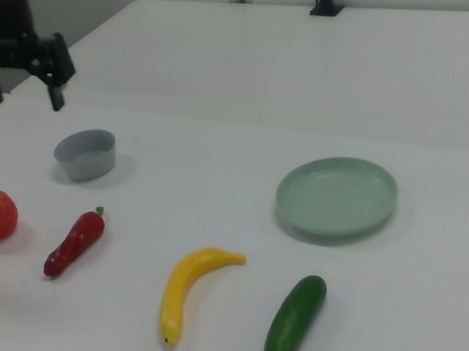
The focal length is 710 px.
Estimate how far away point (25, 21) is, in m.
0.862
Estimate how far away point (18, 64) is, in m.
0.899
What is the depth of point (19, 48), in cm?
88.2
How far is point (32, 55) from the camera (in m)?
0.886
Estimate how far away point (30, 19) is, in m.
0.875
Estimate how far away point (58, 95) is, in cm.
91.9
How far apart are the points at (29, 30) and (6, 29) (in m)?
0.032
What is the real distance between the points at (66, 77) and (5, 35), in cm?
9.1
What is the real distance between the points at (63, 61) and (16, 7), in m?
0.086
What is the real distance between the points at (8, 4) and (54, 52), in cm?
7.8
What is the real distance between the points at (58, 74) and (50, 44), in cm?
4.3
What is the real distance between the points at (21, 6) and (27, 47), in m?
0.052
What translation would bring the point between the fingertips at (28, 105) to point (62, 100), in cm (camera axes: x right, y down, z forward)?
5.1, -0.4, -2.6
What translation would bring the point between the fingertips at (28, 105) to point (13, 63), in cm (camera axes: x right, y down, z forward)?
-0.5, -5.0, -5.1
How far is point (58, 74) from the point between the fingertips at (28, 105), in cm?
8.9
